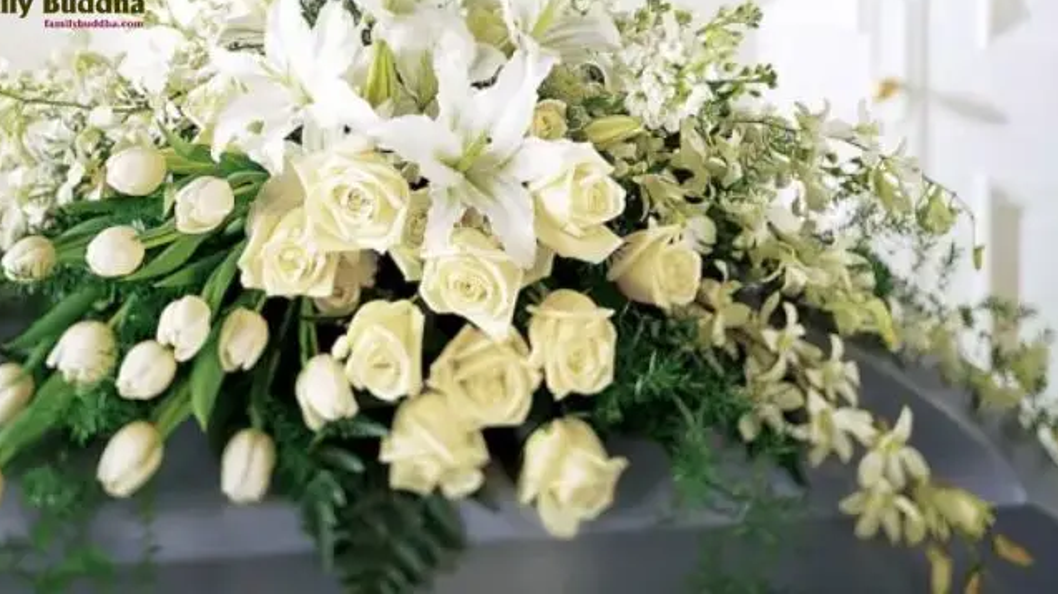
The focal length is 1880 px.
- spatial distance the white rose located at (567, 475) to the green leaf located at (206, 380) (centimeters): 24
- spatial distance the spot at pixel (372, 483) to the white lily located at (482, 148) (centimeters): 23
- spatial distance the spot at pixel (475, 170) to the spot at pixel (120, 292) (centimeters): 26
- depth of the green leaf located at (206, 380) (centimeters): 122
